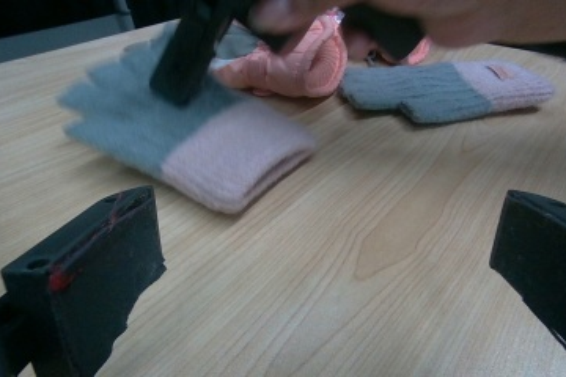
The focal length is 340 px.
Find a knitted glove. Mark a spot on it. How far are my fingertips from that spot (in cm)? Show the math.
Where the fingertips would meet: at (323, 211), depth ≈ 11.4 cm
Knitted glove: at (442, 91), depth ≈ 26.8 cm
Ahead = object depth - fingertip depth = 26.8 - 11.4 = 15.4 cm
Right of the fingertips ≈ 10.8 cm
Down from the fingertips ≈ -8.4 cm
Total distance = sqrt(ahead^2 + right^2 + down^2) = sqrt(15.4^2 + 10.8^2 + (-8.4)^2) = 20.6 cm
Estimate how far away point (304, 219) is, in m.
0.181
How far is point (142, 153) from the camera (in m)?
0.194
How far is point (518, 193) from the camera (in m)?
0.085
